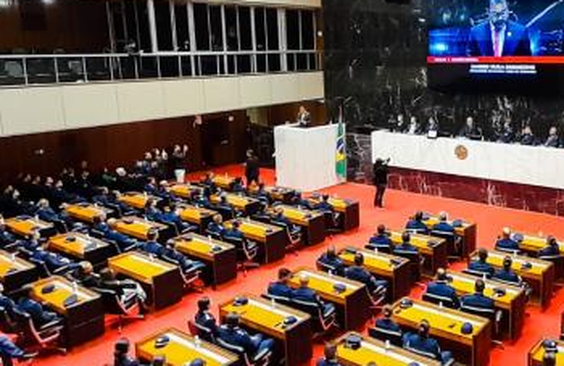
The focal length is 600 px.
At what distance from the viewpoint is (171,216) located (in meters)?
14.4

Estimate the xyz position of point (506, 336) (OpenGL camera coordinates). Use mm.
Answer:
(3498, -2383, -9209)

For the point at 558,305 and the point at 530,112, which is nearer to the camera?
the point at 558,305

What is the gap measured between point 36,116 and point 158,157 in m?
5.65

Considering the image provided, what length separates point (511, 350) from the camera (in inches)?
356

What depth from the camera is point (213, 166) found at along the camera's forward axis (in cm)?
2487

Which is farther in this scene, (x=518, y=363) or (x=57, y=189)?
(x=57, y=189)

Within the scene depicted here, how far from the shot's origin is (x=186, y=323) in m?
10.5

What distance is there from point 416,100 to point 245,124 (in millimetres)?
7422

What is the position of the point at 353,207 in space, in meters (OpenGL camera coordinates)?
(1.84, -0.63, -15.41)

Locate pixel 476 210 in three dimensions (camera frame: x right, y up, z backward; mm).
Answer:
(5471, -780, -16881)

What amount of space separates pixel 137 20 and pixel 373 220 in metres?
10.2

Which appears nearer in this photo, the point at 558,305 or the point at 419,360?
the point at 419,360

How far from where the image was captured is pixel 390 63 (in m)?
22.8

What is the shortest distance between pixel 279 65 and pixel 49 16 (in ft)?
28.0

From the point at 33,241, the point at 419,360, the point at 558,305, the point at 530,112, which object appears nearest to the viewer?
the point at 419,360

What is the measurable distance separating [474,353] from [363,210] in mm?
9365

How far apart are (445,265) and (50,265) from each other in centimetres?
789

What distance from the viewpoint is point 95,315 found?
32.5 feet

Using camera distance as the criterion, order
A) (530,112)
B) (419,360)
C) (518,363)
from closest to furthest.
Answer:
(419,360) < (518,363) < (530,112)

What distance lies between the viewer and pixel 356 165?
2051cm

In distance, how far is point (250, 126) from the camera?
25742 millimetres

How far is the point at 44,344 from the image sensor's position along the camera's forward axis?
9280 mm
